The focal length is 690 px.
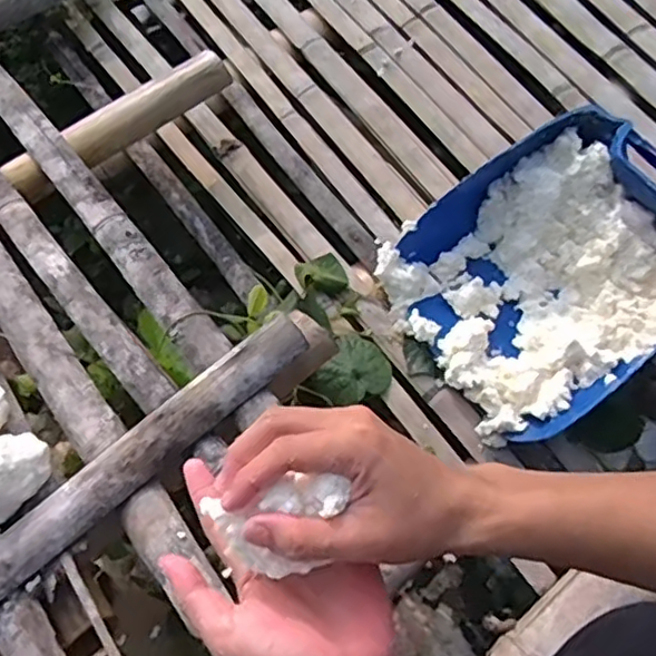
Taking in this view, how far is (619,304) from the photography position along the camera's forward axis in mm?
812

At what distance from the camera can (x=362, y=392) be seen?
81.3cm

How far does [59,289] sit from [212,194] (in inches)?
11.83

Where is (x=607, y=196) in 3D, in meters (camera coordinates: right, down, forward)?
(0.335, -0.158, 0.816)

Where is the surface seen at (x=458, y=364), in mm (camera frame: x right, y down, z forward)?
(152, 42, 808)

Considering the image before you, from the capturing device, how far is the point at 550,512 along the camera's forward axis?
0.394 meters

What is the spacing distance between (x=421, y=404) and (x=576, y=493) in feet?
1.421

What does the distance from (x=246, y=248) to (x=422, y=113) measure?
32.3 centimetres

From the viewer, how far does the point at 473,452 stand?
2.669ft

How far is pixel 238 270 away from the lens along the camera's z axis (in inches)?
35.77

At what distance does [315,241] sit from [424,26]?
393 millimetres

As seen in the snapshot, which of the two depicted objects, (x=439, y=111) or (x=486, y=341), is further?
(x=439, y=111)

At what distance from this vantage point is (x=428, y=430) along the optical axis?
2.663 ft

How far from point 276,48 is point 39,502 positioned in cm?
74.3

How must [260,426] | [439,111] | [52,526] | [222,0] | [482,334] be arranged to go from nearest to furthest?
[260,426], [52,526], [482,334], [439,111], [222,0]

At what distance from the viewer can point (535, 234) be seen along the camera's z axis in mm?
848

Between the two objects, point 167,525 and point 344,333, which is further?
point 344,333

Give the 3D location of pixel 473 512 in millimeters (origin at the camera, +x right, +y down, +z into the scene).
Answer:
(82, 103, 393)

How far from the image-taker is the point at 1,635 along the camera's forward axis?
0.565 meters

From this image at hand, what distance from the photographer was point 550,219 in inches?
33.04

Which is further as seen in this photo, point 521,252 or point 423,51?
point 423,51

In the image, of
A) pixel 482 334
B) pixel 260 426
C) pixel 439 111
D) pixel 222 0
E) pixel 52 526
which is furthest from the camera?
pixel 222 0

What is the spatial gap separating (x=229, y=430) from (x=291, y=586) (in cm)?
24.0
